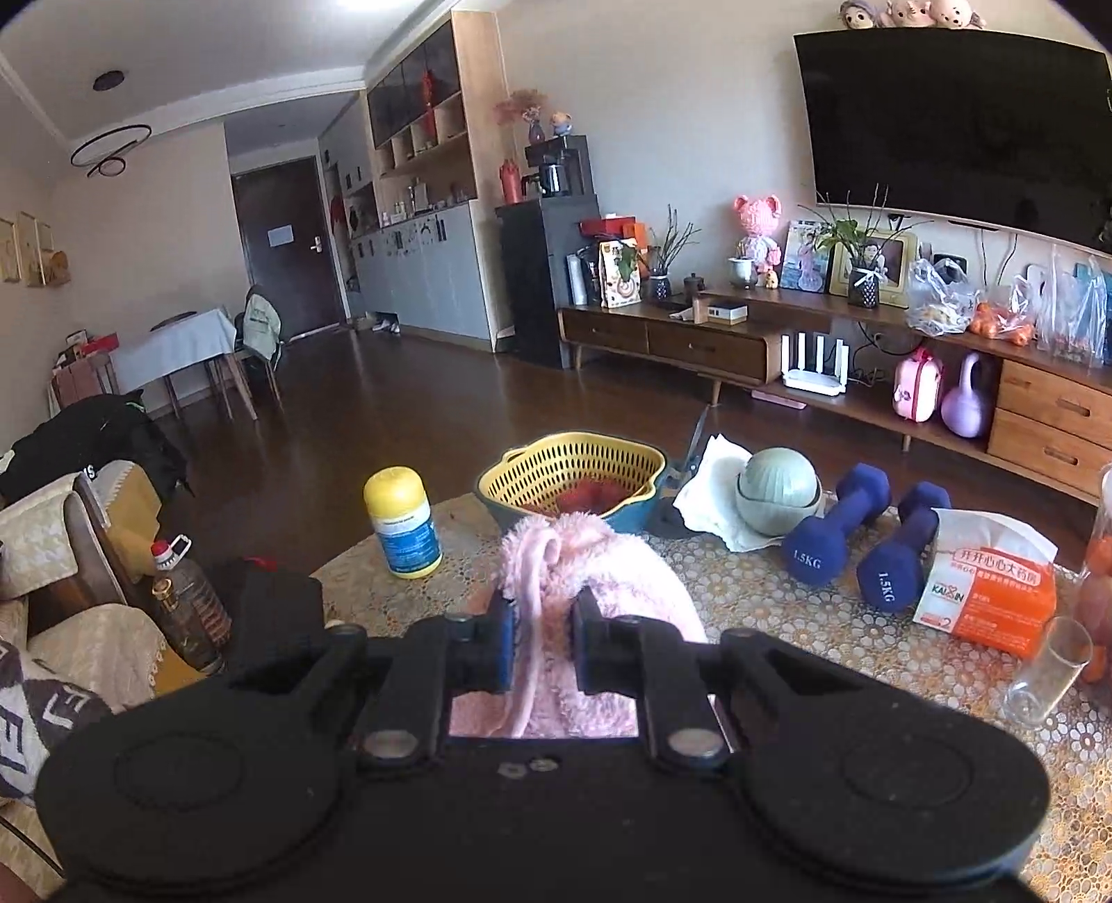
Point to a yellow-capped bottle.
column 402, row 519

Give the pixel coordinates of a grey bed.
I don't see a grey bed.

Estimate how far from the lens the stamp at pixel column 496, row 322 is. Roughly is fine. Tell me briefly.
I can't tell, because I don't see any stamp.

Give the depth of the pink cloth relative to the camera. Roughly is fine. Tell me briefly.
Depth: 5 inches.

